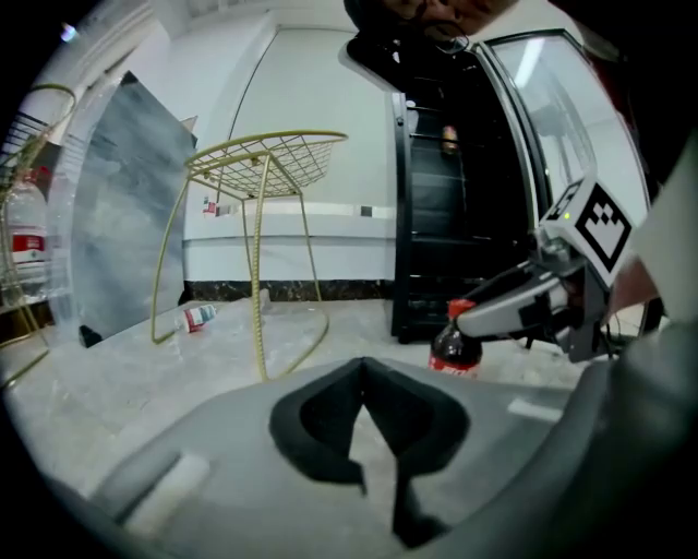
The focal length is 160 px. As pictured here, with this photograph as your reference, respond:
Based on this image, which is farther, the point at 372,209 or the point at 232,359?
the point at 372,209

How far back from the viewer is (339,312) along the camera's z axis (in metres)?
0.57

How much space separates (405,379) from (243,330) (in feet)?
1.45

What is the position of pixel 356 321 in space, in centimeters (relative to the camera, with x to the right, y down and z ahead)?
(-0.1, 13.9, 49.5)

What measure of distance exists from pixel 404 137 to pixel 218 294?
34.27 inches

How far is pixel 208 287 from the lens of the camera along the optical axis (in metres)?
0.58

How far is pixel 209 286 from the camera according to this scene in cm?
58.6

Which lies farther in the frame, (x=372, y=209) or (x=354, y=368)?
(x=372, y=209)

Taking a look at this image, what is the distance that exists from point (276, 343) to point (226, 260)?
0.50 m

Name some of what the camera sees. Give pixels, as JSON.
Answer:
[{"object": "dark skirting band", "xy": [349, 290]}, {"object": "gold wire chair", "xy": [266, 165]}, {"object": "white wall", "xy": [354, 93]}, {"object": "grey slab", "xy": [125, 206]}, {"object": "large water jug", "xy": [24, 234]}, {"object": "small red-labelled bottle", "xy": [197, 318]}]

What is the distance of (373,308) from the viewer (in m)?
0.62

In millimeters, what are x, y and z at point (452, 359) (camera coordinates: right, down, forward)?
(97, 85, 143)

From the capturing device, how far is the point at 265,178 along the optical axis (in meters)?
0.26

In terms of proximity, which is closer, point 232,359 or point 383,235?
point 232,359

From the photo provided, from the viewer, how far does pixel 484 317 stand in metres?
0.12

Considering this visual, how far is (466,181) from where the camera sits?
552 millimetres

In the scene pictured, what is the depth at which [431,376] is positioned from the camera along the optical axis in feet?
0.23

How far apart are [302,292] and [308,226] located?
0.27 m
